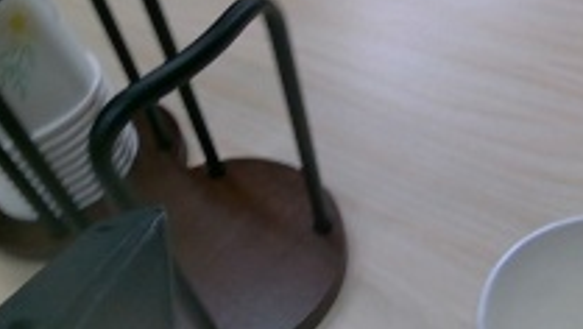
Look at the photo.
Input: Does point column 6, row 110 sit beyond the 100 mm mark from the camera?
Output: Yes.
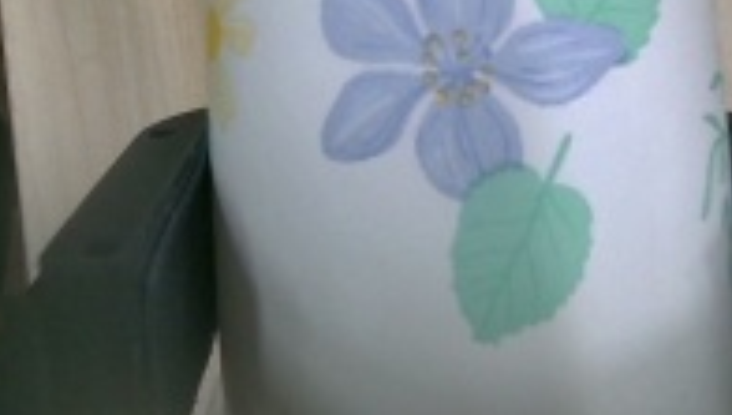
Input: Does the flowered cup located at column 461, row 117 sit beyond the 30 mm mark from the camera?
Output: Yes.
